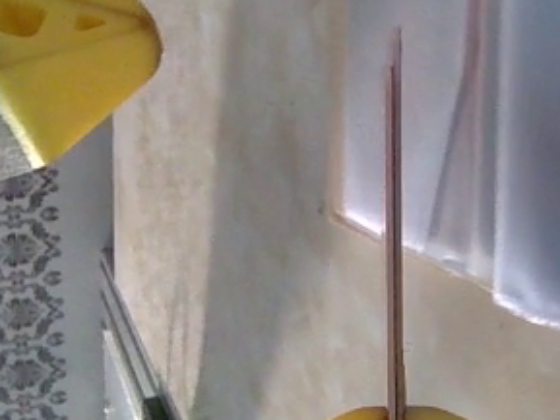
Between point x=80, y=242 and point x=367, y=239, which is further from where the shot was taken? point x=80, y=242
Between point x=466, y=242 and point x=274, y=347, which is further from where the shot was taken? point x=274, y=347
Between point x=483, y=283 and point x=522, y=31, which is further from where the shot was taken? point x=483, y=283
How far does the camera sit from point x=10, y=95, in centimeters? 16.7 centimeters
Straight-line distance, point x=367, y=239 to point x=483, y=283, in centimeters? 6.1 centimeters
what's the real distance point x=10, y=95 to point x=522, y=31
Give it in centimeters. 10.6 centimeters
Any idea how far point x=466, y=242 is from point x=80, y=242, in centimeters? 57.3 centimeters
